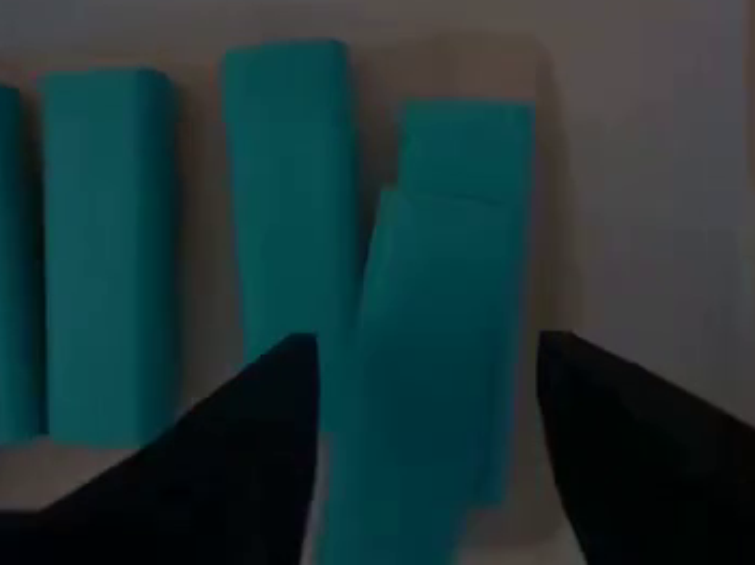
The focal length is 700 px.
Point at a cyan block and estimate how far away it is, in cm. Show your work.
Location: (416, 383)
Edge pixels: (349, 402), (487, 423)
Size in pixels = sqrt((487 - 349)**2 + (423 - 402)**2) = 140 px
Physical size ~ 2.4 cm
Depth = focal length * physical size / size in pixels = 700 * 2.4 / 140 = 12.0 cm
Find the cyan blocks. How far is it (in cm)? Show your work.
Location: (106, 256)
Edge pixels: (110, 69), (115, 447)
Size in pixels = sqrt((115 - 110)**2 + (447 - 69)**2) = 378 px
Physical size ~ 7.4 cm
Depth = focal length * physical size / size in pixels = 700 * 7.4 / 378 = 13.7 cm
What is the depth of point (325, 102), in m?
0.126
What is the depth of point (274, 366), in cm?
9.0
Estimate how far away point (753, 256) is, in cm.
13.5
